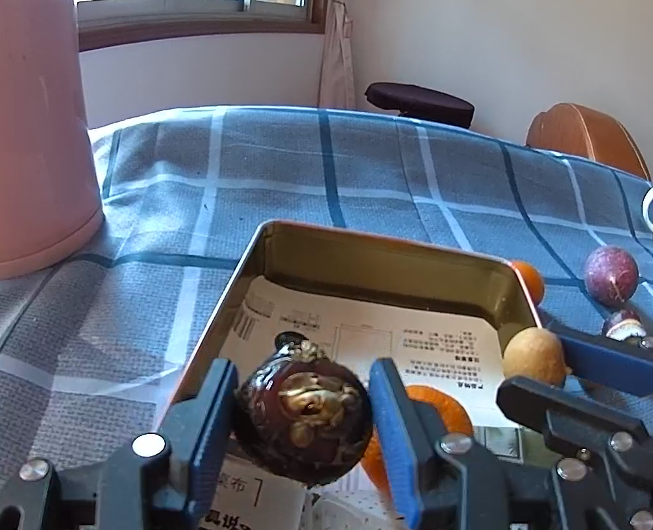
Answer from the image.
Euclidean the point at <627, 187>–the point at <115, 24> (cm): 130.9
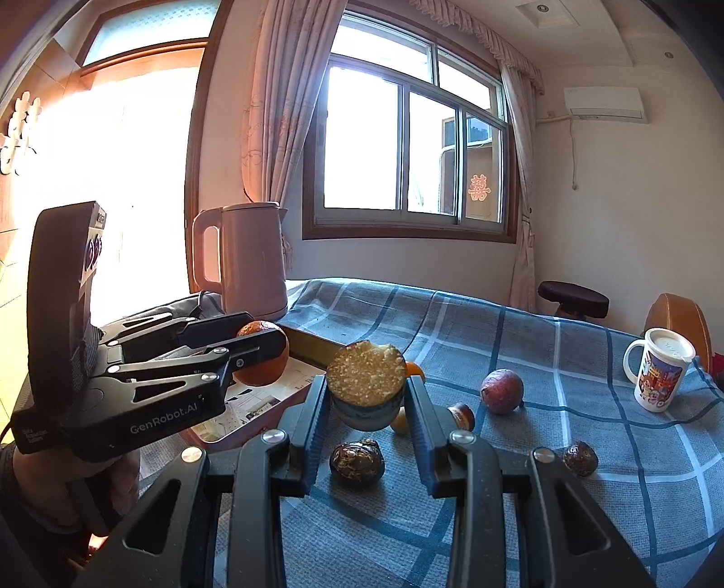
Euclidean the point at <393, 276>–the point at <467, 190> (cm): 99.0
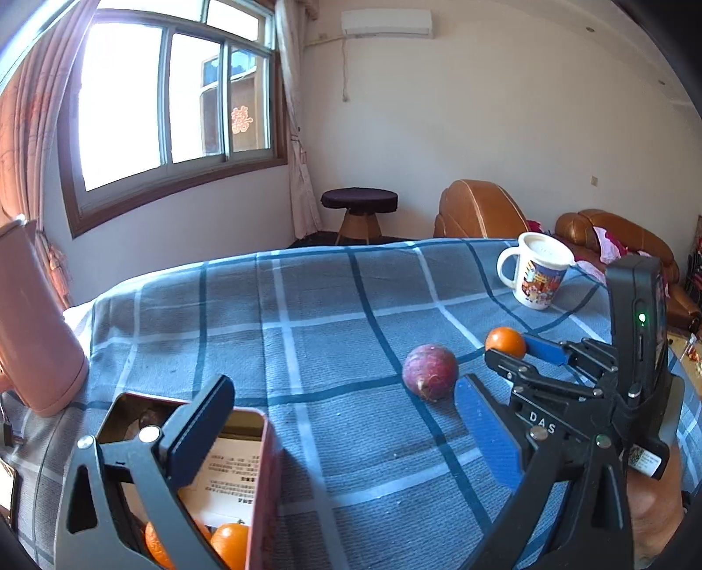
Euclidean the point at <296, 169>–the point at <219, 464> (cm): 236.1
